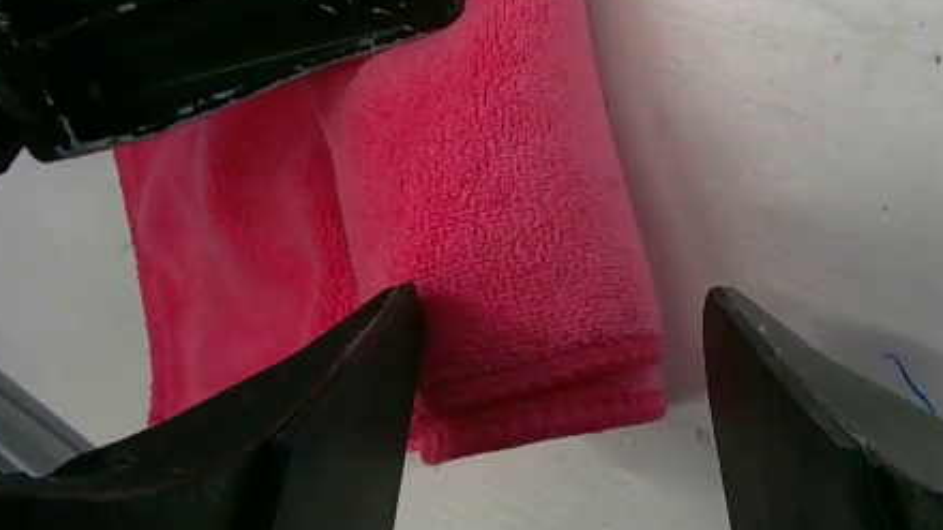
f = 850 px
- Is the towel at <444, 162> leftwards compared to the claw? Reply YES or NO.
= YES
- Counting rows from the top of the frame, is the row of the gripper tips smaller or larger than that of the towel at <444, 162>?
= larger
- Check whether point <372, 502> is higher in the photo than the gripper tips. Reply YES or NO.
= NO
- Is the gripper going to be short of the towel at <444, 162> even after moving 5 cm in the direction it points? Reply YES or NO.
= NO
